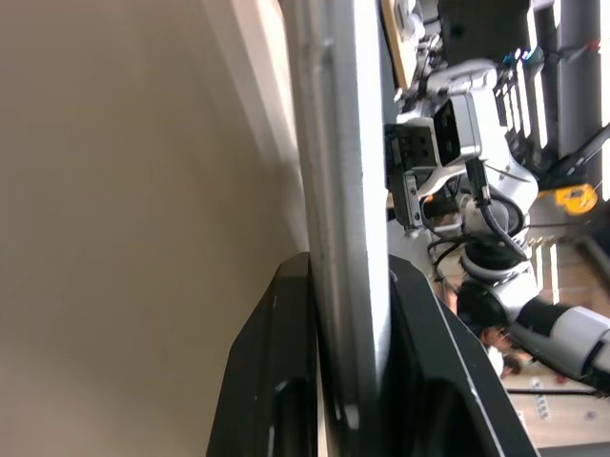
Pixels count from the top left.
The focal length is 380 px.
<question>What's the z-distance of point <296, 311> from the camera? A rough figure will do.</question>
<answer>7 centimeters</answer>
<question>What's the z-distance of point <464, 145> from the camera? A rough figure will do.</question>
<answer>27 centimeters</answer>
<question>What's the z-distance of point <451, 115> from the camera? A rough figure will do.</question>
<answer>27 centimeters</answer>
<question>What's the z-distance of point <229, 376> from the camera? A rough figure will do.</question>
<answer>6 centimeters</answer>
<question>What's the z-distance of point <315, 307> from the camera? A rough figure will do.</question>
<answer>7 centimeters</answer>
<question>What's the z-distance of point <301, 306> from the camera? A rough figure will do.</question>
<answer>7 centimeters</answer>
